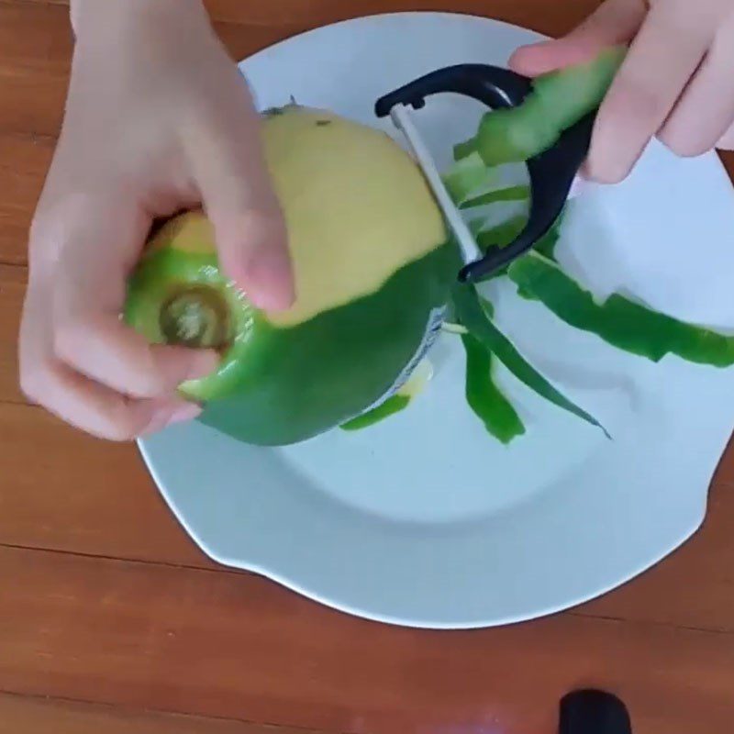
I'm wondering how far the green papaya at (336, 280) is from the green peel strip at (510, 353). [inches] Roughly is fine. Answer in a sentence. In the real scene, the green peel strip at (510, 353) and the green papaya at (336, 280) are separated by 4 inches, point to point.
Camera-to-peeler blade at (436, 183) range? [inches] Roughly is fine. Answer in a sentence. Seen from the camera, the peeler blade at (436, 183) lies at a depth of 20 inches.
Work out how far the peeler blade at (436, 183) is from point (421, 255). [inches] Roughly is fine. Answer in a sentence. Taking depth into account, the peeler blade at (436, 183) and point (421, 255) are 1 inch apart.
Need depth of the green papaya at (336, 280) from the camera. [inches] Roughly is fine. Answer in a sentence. The scene depth at the green papaya at (336, 280) is 18 inches.
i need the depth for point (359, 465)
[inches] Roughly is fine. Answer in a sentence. Seen from the camera, point (359, 465) lies at a depth of 22 inches.
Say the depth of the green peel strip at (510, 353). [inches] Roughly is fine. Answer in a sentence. Measured from the camera, the green peel strip at (510, 353) is 22 inches away.
